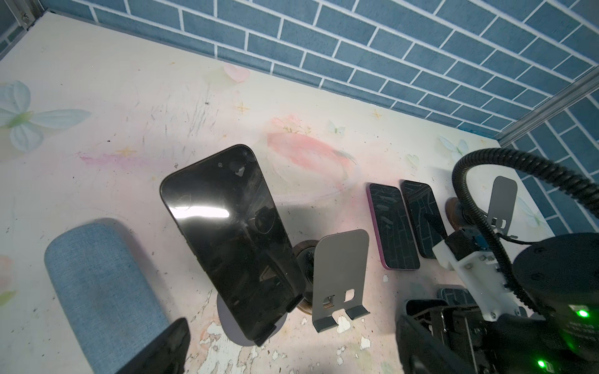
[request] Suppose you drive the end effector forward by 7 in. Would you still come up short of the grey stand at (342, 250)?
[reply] No.
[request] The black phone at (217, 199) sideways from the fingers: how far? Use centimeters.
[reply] 5.2 cm left.
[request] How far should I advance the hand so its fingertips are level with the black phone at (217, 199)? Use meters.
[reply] 0.077 m.
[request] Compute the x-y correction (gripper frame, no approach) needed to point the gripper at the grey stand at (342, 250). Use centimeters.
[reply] 5.6 cm right, then 5.2 cm down.
